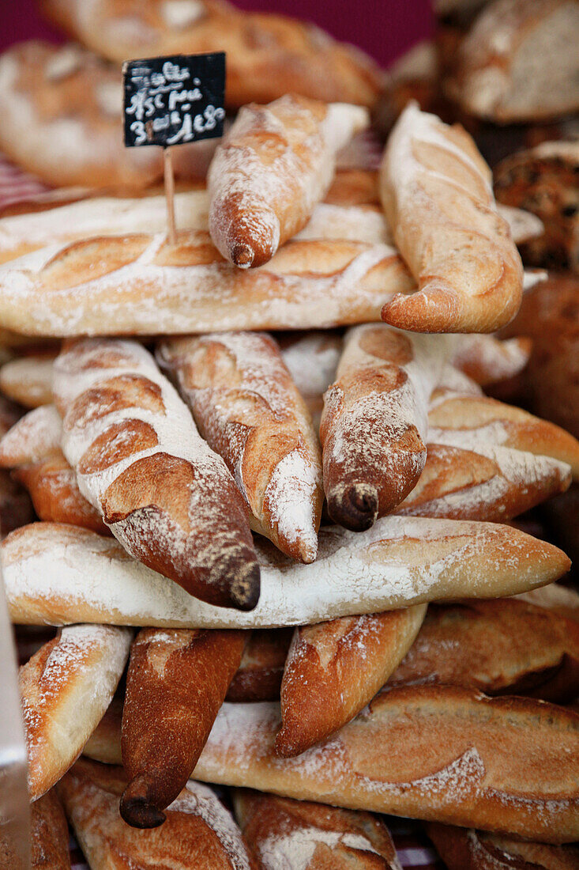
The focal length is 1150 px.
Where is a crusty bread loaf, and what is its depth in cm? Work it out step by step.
Pixel: (284, 582)
Edge pixels: (6, 586), (567, 560)
Size in pixels = √((567 - 6)² + (586 - 560)²) = 562 px
True size ≈ 33.4 cm
Distance from the camera = focal length · true size / size in pixels = 1150 · 33.4 / 562 = 68.3 cm
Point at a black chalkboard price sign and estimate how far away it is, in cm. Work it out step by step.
Pixel: (173, 107)
Edge pixels: (170, 241), (183, 54)
Size in pixels = √((183 - 170)² + (241 - 54)²) = 187 px
True size ≈ 12.6 cm
Distance from the camera = focal length · true size / size in pixels = 1150 · 12.6 / 187 = 77.5 cm
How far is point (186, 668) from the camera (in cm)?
66.1
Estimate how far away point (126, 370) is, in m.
0.774
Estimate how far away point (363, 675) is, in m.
0.671
